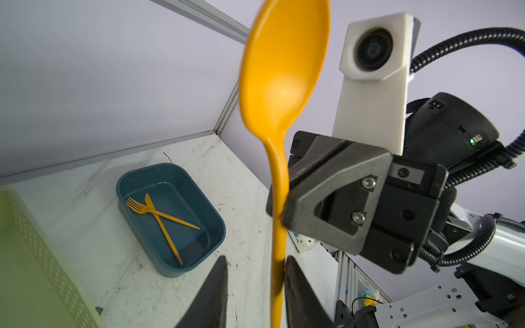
Move the jaws to point at the spoon: how far each way?

right 0.010 m / up 0.093 m

What is the Euclidean distance from the gripper fingertips to the green basket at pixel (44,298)?

0.385 m

Along the viewing direction, how far away is the spoon?

0.059 m

